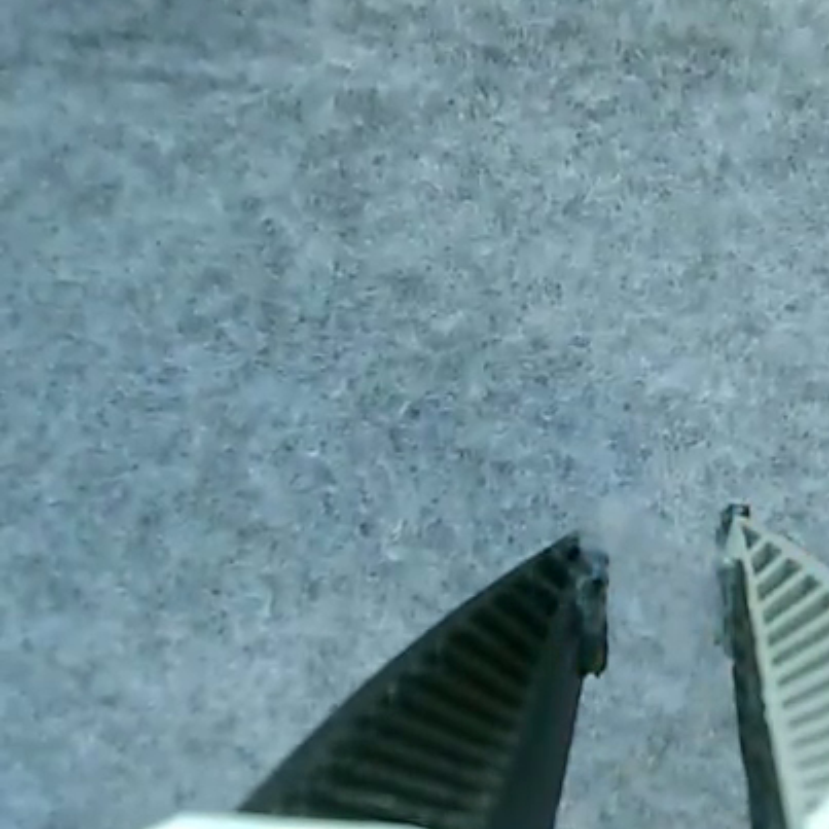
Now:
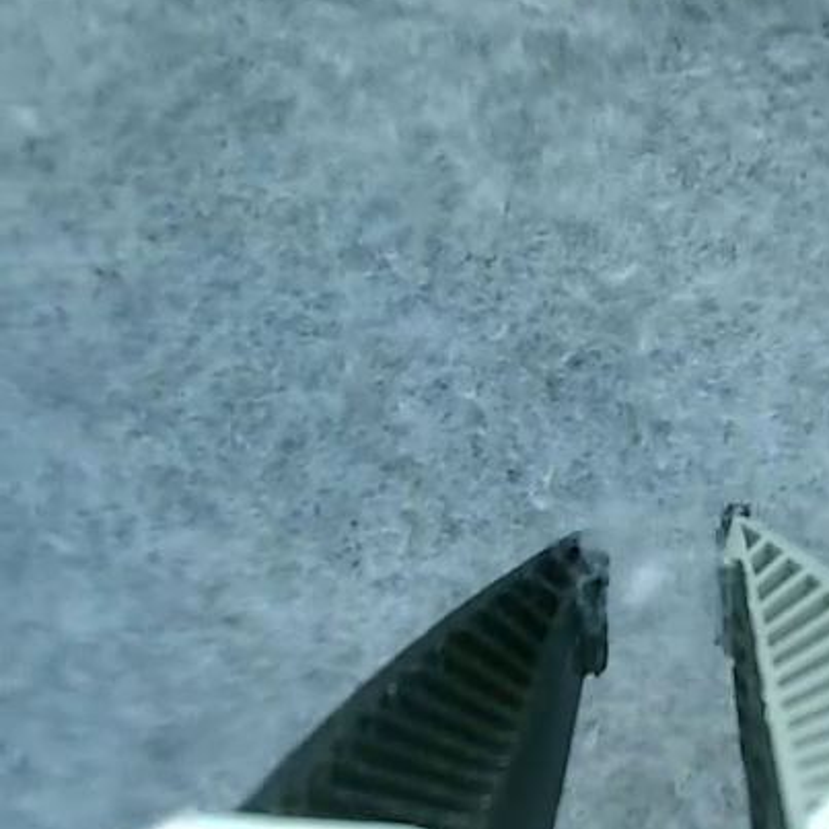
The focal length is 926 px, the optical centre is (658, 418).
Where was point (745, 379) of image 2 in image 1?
[584, 411]
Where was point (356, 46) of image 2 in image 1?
[175, 122]
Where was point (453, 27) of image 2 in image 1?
[267, 94]
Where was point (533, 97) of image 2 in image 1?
[349, 155]
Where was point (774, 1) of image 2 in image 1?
[573, 42]
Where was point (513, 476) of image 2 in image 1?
[369, 528]
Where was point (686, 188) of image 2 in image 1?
[507, 231]
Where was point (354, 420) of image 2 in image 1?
[209, 488]
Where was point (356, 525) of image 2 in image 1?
[221, 591]
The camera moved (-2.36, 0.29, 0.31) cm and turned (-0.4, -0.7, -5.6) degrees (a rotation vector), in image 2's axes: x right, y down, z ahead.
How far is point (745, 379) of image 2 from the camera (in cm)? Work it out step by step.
Same point in image 1: (584, 411)
Lens distortion: small
With the camera's turn undone = (584, 411) rotated by (0.4, 0.7, 5.6) degrees = (597, 398)
Parallax in x = 597 − 745 = -148 px
Pixels from centre = 597 − 658 = -61 px
Depth = (focal length × move right − pixels from centre × move ahead) ÷ parallax = (926 × (-2.36) − (-61) × 0.31) ÷ (-148) = (-2185.36 − (-18.91)) ÷ (-148) = -2166.45 ÷ (-148) = 14.6 cm
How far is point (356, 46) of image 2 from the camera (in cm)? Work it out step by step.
Same point in image 1: (175, 122)
Lens distortion: small
With the camera's turn undone = (175, 122) rotated by (0.4, 0.7, 5.6) degrees = (219, 72)
Parallax in x = 219 − 356 = -137 px
Pixels from centre = 219 − 658 = -439 px
Depth = (focal length × move right − pixels from centre × move ahead) ÷ parallax = (926 × (-2.36) − (-439) × 0.31) ÷ (-137) = (-2185.36 − (-136.09)) ÷ (-137) = -2049.27 ÷ (-137) = 15.0 cm
